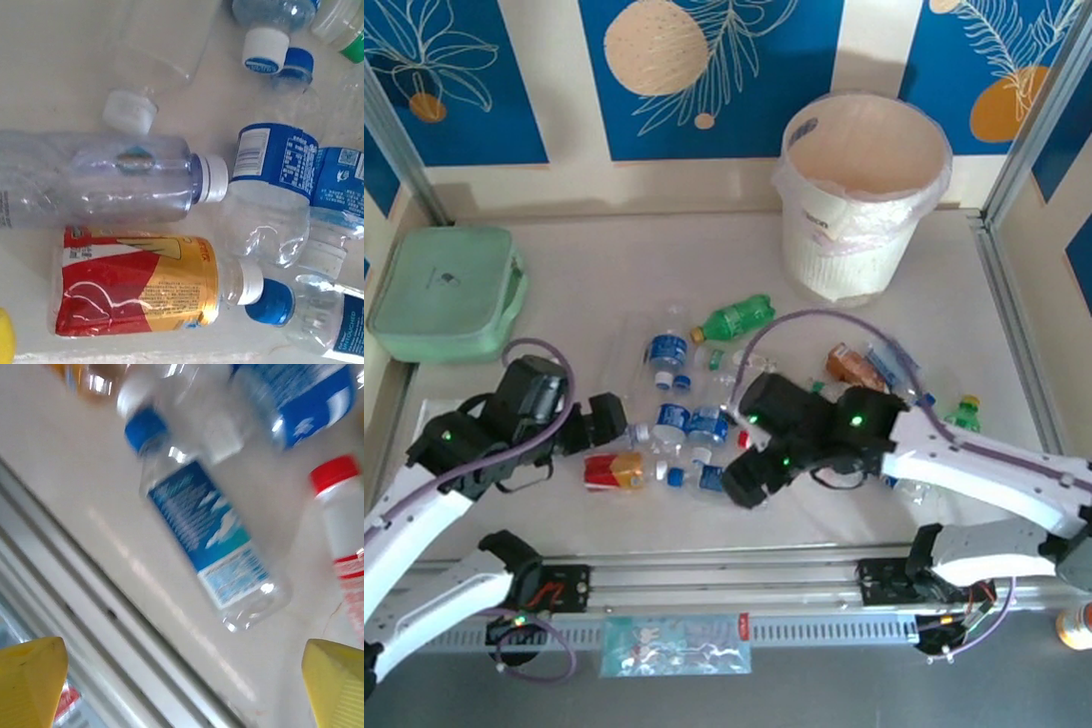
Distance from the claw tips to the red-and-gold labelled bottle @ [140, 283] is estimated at 0.11 m.
